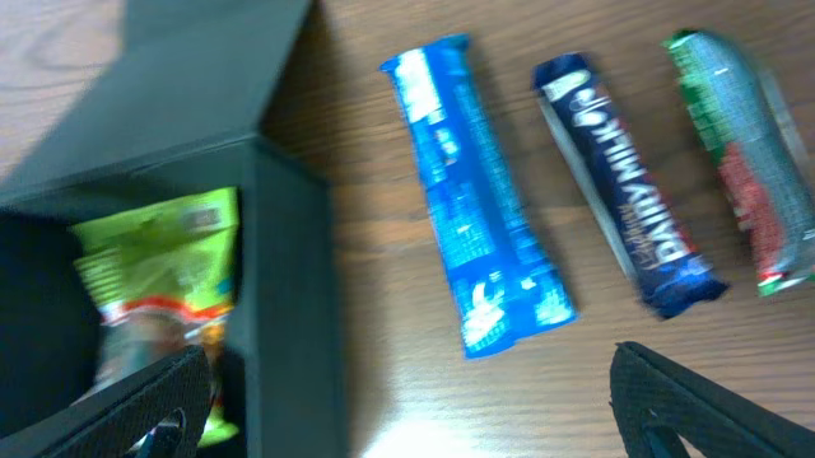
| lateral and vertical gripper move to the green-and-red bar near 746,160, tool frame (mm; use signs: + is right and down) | [155, -21] |
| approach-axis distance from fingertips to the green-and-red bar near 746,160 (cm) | 11.1 |
